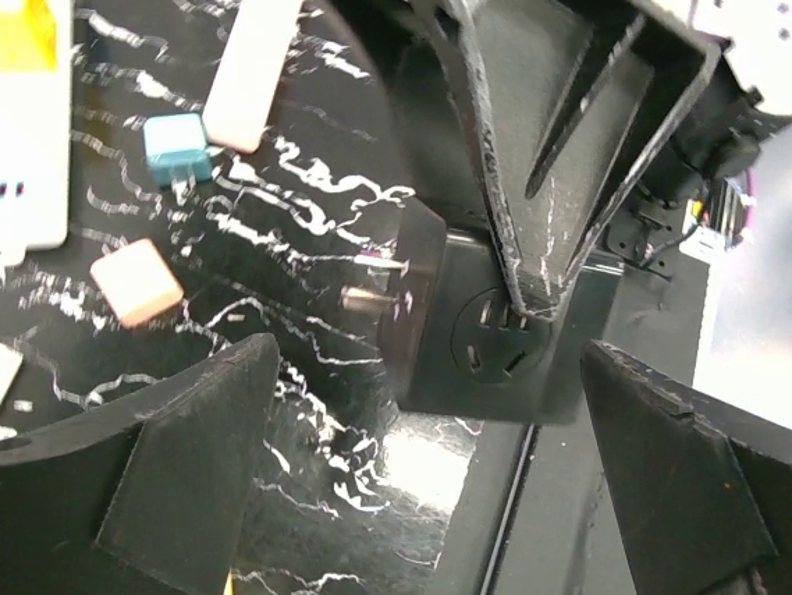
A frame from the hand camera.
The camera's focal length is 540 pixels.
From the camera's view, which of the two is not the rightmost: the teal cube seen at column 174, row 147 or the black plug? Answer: The teal cube
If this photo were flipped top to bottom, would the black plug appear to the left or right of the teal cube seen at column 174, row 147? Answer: Right
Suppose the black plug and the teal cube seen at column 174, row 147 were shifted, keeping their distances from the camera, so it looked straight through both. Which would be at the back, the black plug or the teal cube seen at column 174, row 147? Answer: The teal cube
